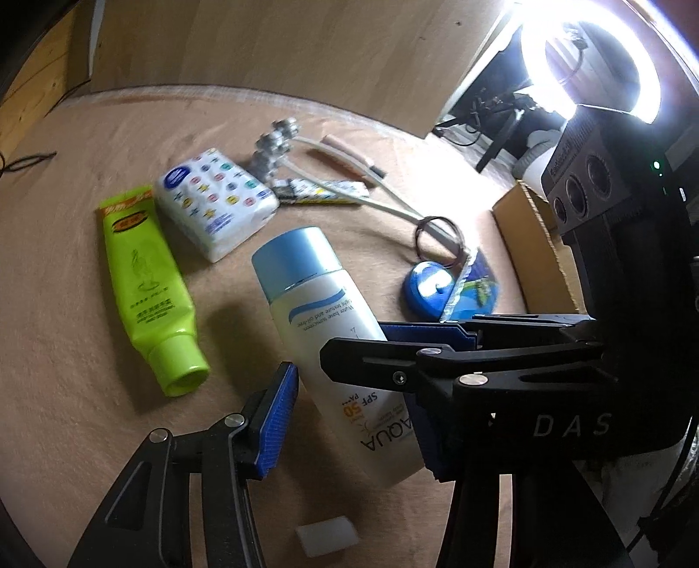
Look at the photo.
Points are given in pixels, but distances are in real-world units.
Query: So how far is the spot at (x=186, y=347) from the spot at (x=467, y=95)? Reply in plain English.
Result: Straight-line distance, the spot at (x=186, y=347) to the spot at (x=467, y=95): 0.593 m.
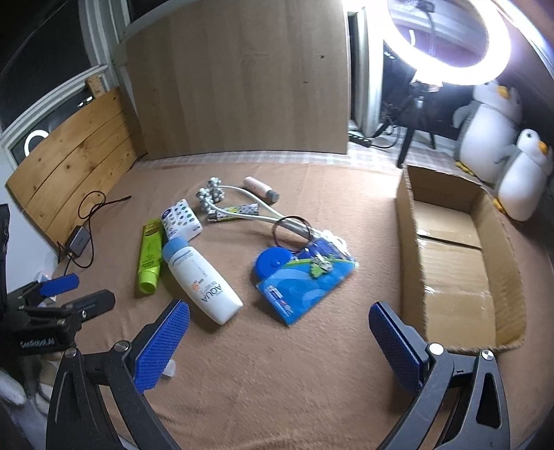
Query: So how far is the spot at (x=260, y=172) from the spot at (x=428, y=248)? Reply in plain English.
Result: Straight-line distance, the spot at (x=260, y=172) to the spot at (x=428, y=248): 0.321 m.
